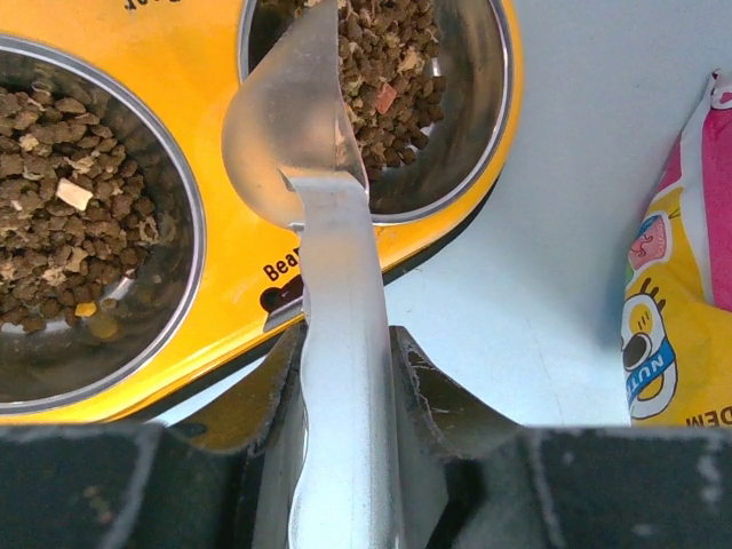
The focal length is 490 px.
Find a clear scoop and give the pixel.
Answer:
(301,126)

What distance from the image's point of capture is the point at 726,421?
234mm

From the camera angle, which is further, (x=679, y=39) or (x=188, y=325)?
(x=679, y=39)

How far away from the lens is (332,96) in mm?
154

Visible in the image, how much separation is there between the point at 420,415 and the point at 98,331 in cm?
19.2

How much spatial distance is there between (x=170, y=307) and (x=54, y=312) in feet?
0.189

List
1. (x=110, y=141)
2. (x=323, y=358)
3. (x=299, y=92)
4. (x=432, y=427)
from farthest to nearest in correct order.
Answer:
(x=110, y=141), (x=299, y=92), (x=323, y=358), (x=432, y=427)

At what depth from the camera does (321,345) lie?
0.118m

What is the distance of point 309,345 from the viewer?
119 mm

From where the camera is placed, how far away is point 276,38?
0.674 feet

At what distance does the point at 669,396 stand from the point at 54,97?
323 mm

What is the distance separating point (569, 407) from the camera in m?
0.389

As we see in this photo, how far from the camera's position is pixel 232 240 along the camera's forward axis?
209 mm

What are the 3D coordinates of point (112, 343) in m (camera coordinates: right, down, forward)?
(-0.111, 0.030, 0.213)

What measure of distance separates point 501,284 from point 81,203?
0.251 meters

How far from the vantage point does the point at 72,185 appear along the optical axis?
0.191 m

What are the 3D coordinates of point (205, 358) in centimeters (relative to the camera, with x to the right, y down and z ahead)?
(-7.2, 3.8, 22.0)

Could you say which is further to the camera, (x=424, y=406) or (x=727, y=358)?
(x=727, y=358)
